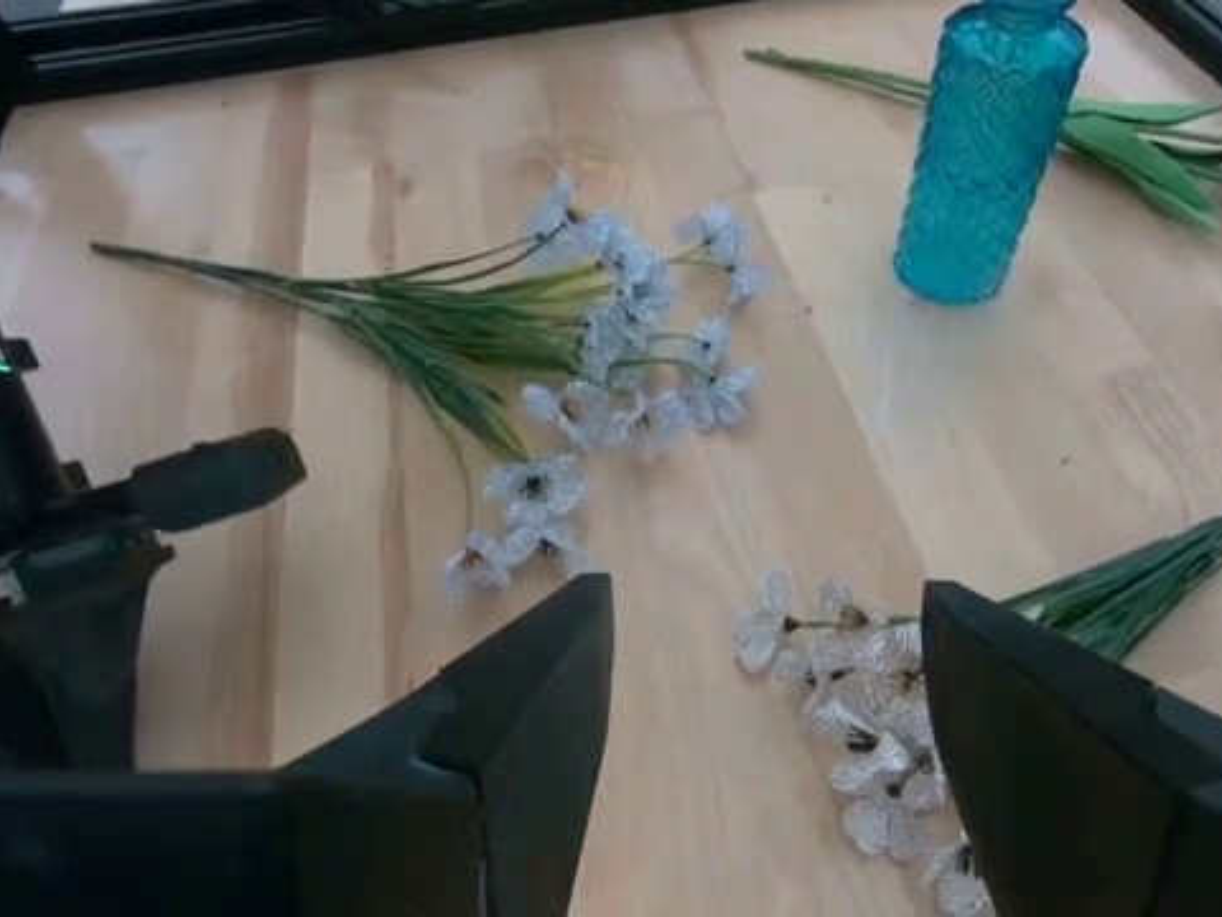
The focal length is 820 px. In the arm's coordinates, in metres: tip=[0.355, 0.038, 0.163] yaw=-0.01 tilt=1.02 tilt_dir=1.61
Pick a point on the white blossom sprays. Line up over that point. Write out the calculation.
White blossom sprays: at (571, 332)
Where the gripper would land: (777, 876)
Offset right in the picture ≈ -0.078 m
Offset up in the picture ≈ 0.214 m
Picture right, in the arm's axes = (cos(yaw), sin(yaw)) = (cos(-0.01), sin(-0.01)) = (1.000, -0.010)
Picture up, in the arm's axes = (-sin(yaw), cos(yaw)) = (0.010, 1.000)
Move = offset right × picture right + offset up × picture up = -0.078 × (1.000, -0.010) + 0.214 × (0.010, 1.000) = (-0.076, 0.215) m
New position = tip + move = (0.355, 0.038) + (-0.076, 0.215) = (0.279, 0.253) m
Distance to move = √((-0.076)² + 0.215²) = 0.228 m
Lined up before the move (within 0.02 m)? 0.228 ≥ 0.02, so no
